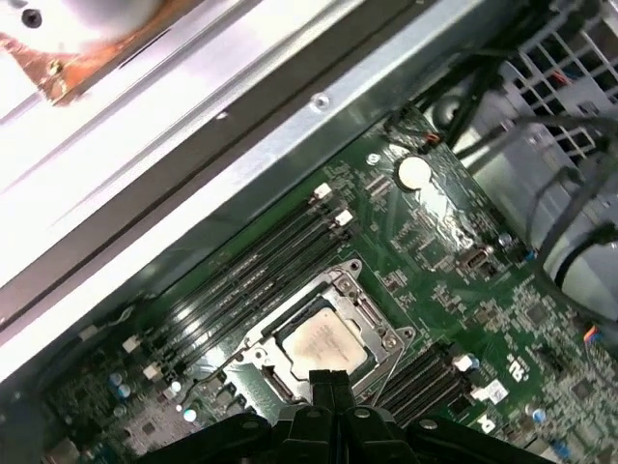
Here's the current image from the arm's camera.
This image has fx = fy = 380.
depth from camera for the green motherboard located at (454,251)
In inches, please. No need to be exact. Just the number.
10
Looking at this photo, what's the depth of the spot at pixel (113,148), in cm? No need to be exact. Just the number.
27
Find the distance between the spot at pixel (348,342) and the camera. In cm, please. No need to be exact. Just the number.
24
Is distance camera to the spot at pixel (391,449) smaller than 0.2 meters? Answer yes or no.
Yes.
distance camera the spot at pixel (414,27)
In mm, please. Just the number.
96
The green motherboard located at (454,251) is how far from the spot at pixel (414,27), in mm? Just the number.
177
